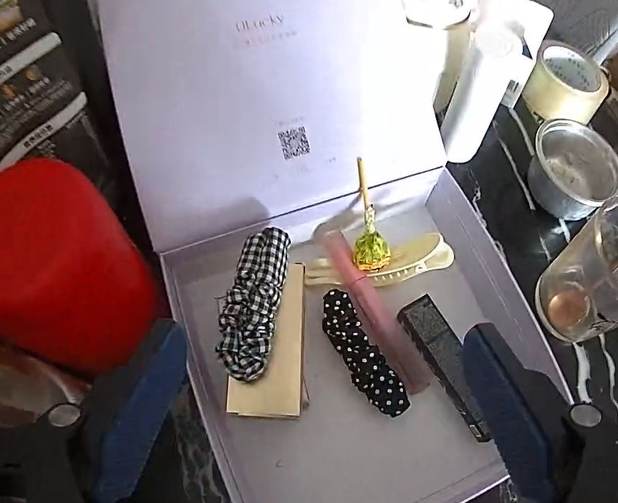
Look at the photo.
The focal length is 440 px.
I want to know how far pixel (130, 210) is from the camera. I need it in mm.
I'd say 360 millimeters.
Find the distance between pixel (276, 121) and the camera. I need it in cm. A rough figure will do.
Approximately 29 centimeters.
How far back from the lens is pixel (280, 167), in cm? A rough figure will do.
Roughly 29 centimeters.
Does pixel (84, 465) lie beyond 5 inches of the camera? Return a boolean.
false
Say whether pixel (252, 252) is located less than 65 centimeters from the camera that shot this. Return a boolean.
true
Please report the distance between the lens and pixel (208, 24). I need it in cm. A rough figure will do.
Around 27 centimeters.
